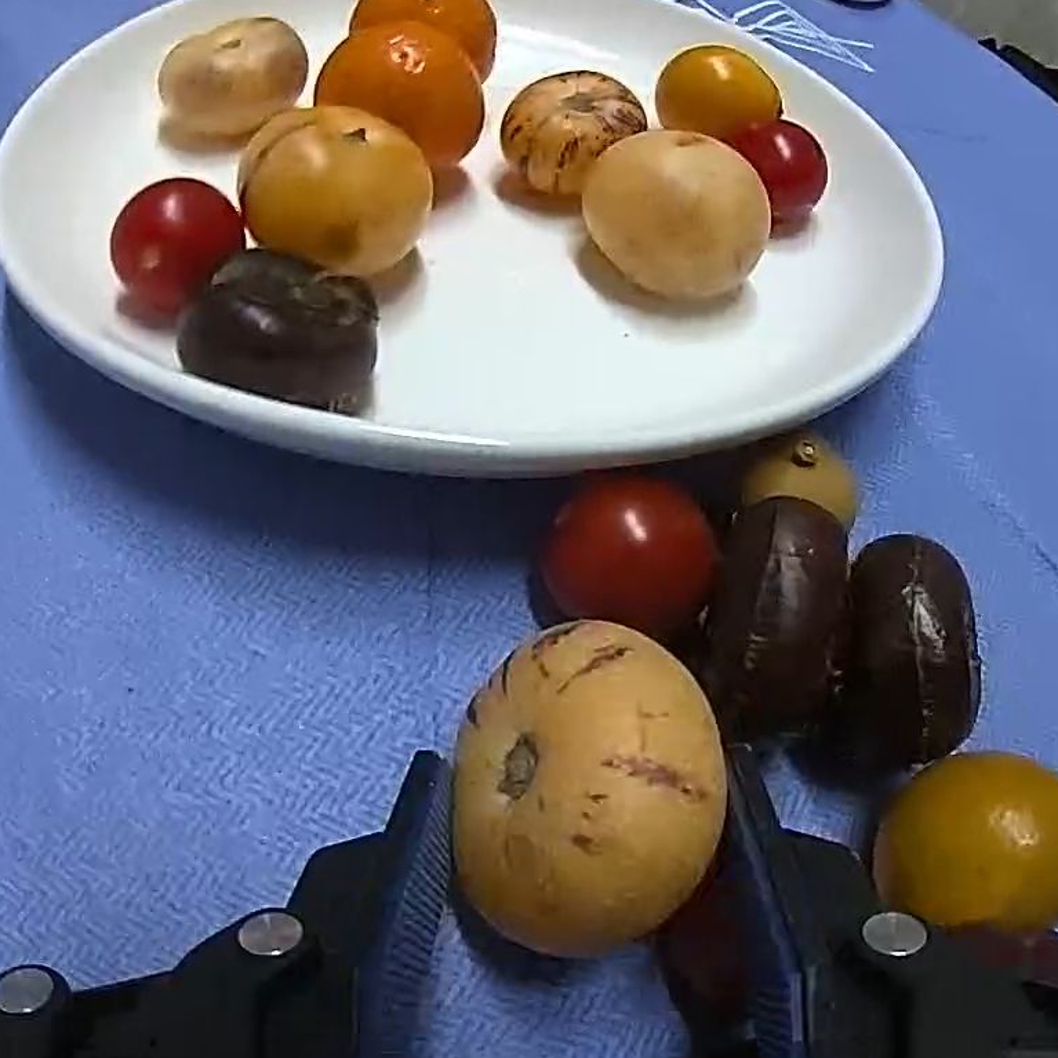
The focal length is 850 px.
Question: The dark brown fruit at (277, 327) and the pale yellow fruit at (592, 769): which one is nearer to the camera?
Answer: the pale yellow fruit

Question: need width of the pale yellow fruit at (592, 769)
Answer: about 3.6 centimetres

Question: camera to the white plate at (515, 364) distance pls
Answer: about 18.2 centimetres

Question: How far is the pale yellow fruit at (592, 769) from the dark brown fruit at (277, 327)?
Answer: about 9.5 centimetres

